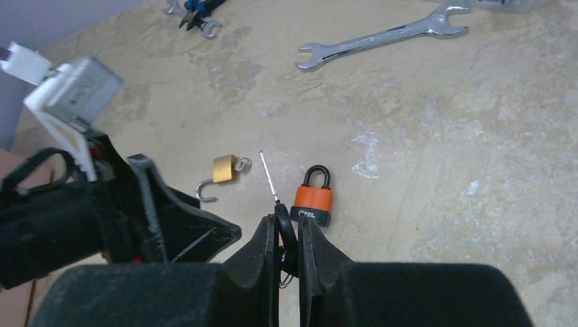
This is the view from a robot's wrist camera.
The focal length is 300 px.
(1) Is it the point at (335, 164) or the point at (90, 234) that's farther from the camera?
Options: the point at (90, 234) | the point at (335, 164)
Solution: the point at (335, 164)
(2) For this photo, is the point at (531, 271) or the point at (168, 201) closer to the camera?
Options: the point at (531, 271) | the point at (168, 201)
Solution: the point at (168, 201)
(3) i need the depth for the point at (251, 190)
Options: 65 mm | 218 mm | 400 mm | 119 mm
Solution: 400 mm
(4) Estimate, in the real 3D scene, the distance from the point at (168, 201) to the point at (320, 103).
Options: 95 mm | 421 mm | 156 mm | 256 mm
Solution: 256 mm
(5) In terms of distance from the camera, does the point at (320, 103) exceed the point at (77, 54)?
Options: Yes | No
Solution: No
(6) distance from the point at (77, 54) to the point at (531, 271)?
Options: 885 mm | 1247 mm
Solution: 885 mm
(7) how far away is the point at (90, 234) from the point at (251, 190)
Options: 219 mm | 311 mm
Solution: 219 mm
